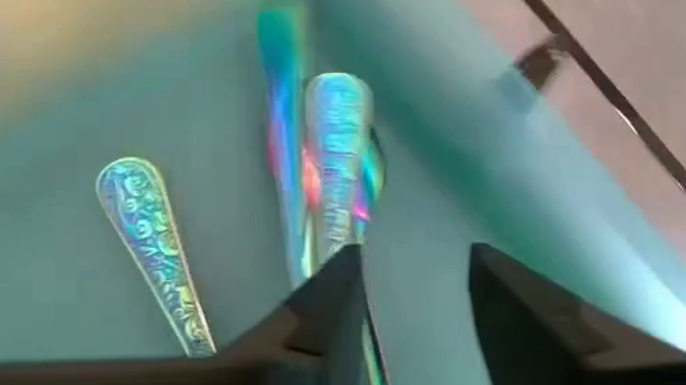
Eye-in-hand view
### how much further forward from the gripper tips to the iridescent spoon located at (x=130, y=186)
about 0.05 m

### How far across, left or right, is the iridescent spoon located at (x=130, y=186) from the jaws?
left 0.09 m

